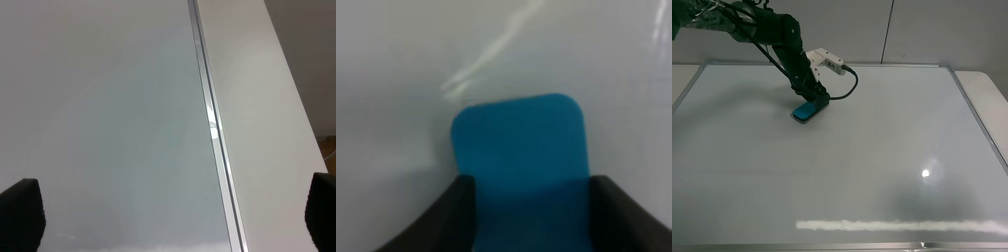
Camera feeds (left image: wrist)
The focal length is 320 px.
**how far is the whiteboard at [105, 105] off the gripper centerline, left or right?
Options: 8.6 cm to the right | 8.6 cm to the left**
8.6 cm to the left

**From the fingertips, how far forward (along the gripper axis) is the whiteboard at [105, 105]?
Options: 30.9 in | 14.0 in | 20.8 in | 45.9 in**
14.0 in

